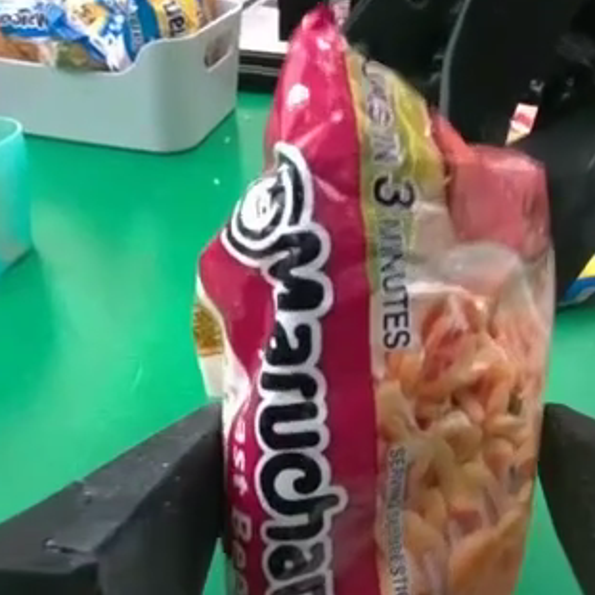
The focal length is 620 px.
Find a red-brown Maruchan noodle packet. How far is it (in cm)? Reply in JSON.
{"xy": [372, 322], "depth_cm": 8.5}
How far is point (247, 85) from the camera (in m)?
0.548
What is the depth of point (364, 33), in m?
0.124
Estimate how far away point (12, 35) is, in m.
0.405
